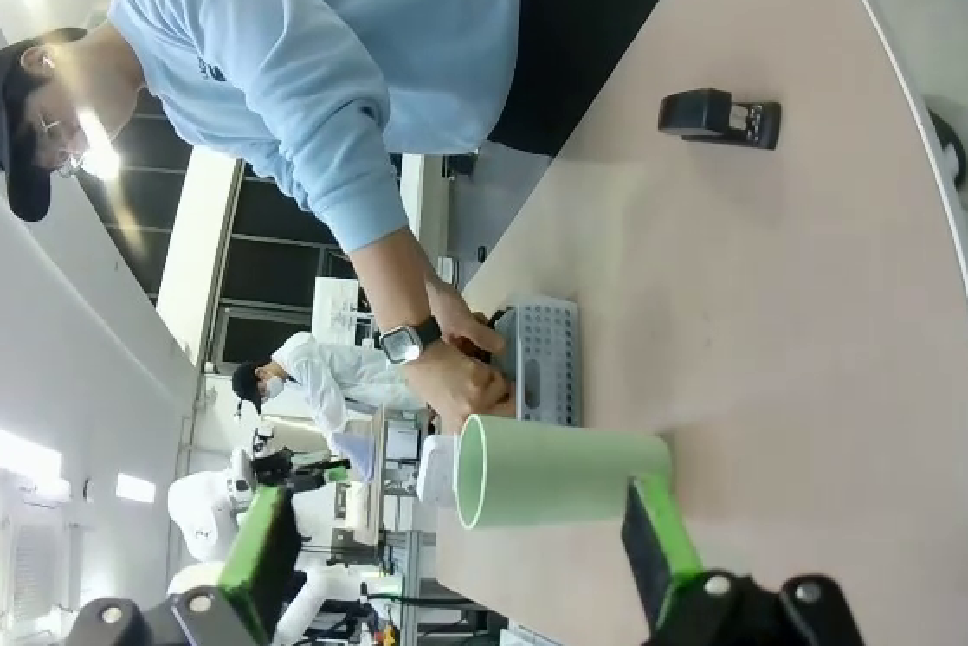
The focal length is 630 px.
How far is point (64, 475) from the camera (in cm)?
295.3
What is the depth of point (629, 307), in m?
0.56
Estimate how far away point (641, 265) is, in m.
0.55
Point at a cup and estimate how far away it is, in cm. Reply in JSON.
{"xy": [554, 470], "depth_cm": 43.0}
